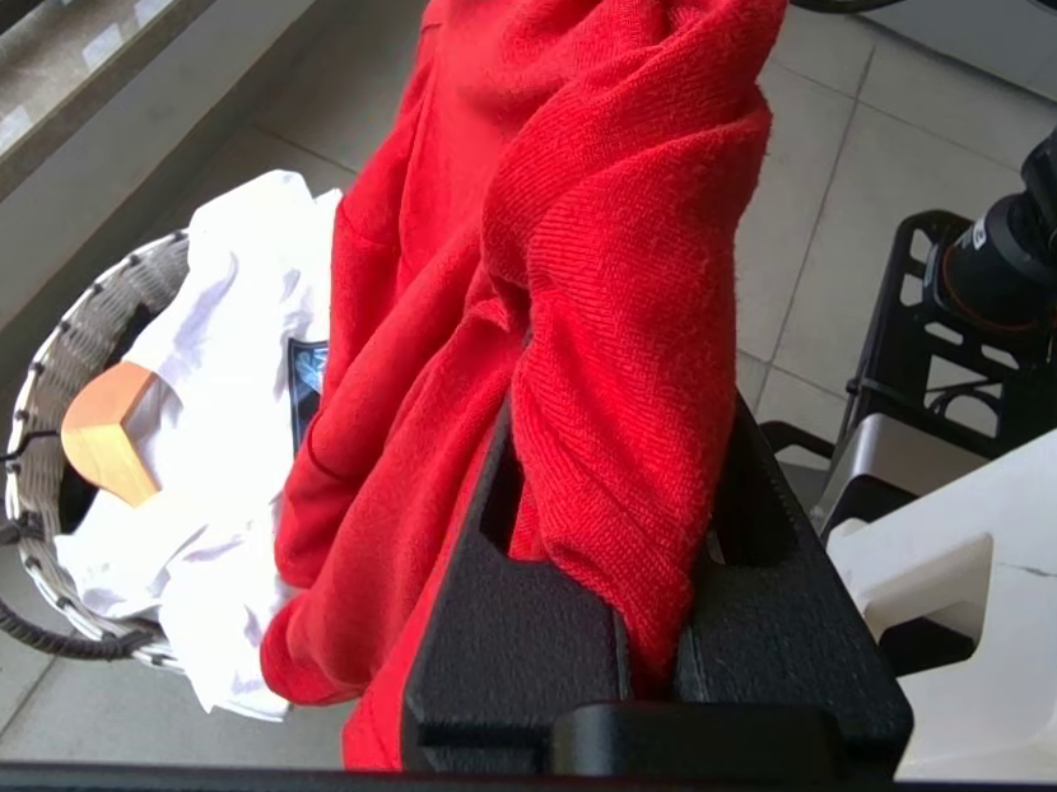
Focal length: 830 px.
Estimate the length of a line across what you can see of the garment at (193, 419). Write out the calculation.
Actual size ≈ 36.5 cm
Edges: (169, 640), (218, 198)
Size in the image = sqrt((218 - 169)^2 + (640 - 198)^2) = 445 px
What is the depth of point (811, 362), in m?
1.185
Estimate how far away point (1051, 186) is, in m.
0.553
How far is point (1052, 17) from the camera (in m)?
1.378
